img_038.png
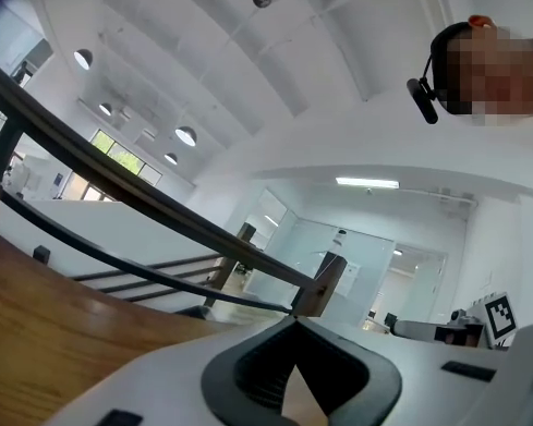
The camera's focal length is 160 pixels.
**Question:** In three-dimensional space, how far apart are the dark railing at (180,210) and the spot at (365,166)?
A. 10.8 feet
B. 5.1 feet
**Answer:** B

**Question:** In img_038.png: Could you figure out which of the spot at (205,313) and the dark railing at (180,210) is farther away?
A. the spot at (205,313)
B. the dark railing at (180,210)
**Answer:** A

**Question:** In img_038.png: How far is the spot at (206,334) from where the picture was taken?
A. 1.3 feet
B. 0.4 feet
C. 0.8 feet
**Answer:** A

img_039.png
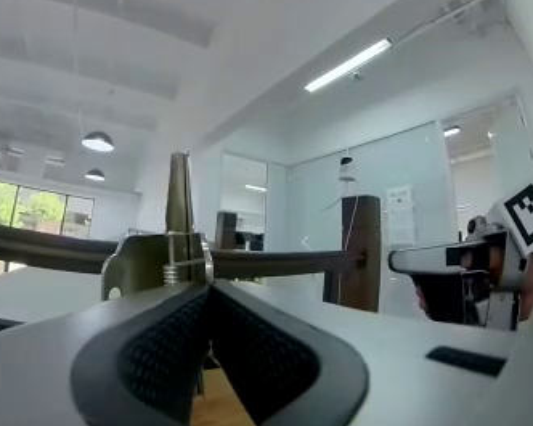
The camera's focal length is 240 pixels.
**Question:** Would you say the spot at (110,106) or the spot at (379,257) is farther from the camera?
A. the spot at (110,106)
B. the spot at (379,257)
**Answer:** A

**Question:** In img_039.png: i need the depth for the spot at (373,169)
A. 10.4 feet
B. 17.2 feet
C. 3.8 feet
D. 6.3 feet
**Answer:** A

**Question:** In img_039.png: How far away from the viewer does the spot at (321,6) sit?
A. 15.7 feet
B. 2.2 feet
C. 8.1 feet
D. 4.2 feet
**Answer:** D

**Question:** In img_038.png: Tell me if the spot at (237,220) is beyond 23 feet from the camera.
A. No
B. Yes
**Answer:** A

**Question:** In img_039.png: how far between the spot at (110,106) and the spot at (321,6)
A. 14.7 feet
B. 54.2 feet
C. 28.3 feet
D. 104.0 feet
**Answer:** A

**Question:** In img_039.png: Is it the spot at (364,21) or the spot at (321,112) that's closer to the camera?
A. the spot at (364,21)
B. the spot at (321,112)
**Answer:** A

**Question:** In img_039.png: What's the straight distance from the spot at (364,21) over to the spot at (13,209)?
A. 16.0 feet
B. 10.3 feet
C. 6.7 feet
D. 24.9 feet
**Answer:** D

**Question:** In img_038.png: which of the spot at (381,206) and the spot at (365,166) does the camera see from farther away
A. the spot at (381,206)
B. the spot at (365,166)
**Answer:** A

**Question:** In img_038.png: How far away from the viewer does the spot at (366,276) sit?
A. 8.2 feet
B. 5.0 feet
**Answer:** A

